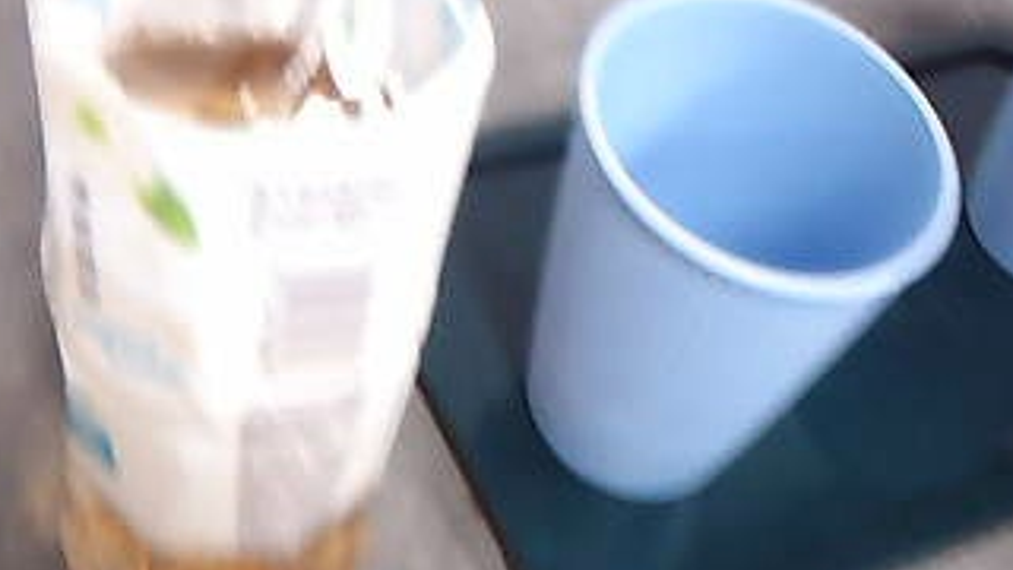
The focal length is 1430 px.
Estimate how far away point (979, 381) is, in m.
0.424
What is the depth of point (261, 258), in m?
0.202
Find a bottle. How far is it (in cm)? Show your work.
Location: (261, 30)
Endpoints: (45, 147), (472, 126)
Size in the image = sqrt((472 - 45)^2 + (147 - 126)^2) = 428 px
Physical size: about 5.8 cm
Depth = focal length * physical size / size in the image = 1430 * 5.8 / 428 = 19.4 cm
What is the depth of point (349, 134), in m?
0.190
